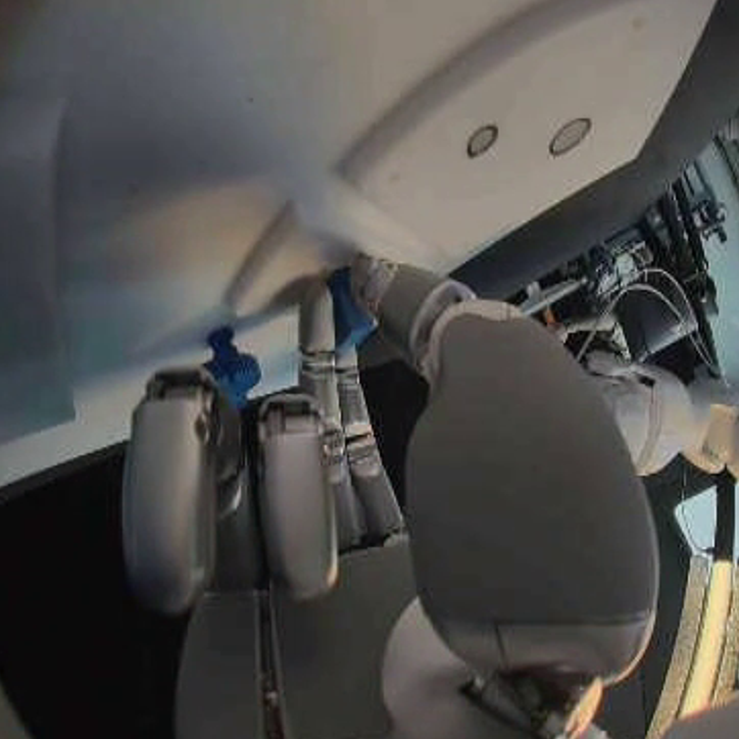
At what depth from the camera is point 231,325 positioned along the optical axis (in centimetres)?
13.3

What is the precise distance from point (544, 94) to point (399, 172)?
0.181 feet

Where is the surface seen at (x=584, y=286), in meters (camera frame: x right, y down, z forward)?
(1.067, -0.351, 1.076)

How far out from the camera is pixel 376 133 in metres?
0.071

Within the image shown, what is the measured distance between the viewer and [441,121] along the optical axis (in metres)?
0.066

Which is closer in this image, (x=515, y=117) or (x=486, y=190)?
(x=515, y=117)

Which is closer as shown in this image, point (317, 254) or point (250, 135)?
point (250, 135)

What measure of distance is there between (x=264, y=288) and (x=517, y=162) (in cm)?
11.7

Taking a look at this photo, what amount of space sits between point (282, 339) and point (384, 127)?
0.438 ft

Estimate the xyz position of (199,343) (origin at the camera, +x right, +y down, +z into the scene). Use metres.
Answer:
(-0.089, -0.011, 0.128)

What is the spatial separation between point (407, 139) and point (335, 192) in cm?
2.9

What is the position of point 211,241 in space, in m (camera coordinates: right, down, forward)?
(-0.053, -0.033, 0.080)

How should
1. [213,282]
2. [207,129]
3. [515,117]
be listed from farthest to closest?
[213,282] → [515,117] → [207,129]

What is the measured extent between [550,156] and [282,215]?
0.394 feet

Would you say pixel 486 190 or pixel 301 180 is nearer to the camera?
pixel 301 180

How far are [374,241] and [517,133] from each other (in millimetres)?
70

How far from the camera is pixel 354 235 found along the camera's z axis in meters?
0.110

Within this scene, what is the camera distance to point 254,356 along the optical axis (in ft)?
0.590

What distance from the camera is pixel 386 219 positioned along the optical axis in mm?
110

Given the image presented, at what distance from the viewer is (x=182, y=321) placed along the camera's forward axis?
4.14 inches

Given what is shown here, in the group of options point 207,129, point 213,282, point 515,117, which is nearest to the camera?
point 207,129

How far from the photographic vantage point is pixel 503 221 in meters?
0.152

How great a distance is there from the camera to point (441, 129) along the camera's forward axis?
0.069 meters
